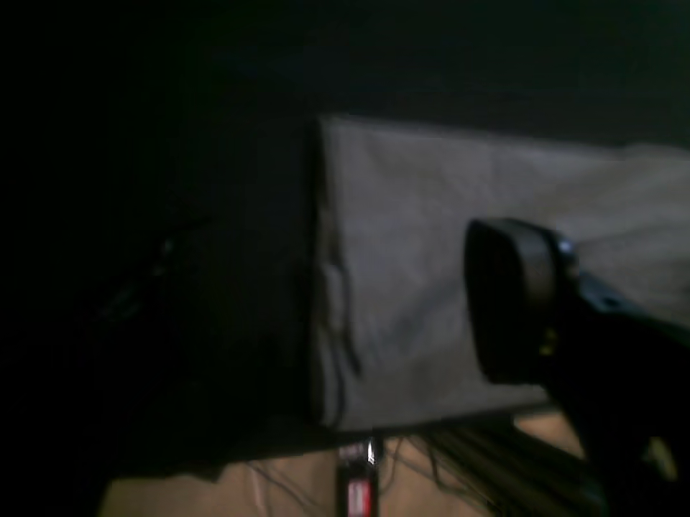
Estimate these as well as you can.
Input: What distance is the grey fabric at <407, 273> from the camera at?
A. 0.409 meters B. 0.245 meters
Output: B
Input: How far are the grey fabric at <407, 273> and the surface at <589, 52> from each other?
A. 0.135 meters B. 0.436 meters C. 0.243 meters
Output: C
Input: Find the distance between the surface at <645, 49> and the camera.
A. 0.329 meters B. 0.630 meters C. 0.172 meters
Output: A
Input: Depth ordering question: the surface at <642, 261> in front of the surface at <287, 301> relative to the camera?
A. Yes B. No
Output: B
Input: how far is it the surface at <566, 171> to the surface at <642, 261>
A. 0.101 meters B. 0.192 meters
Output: A
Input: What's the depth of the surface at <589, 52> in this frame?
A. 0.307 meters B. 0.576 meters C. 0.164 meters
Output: A
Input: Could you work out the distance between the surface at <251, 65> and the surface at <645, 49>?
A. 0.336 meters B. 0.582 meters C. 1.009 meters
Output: A
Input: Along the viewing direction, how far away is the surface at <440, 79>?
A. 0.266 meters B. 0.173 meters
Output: A
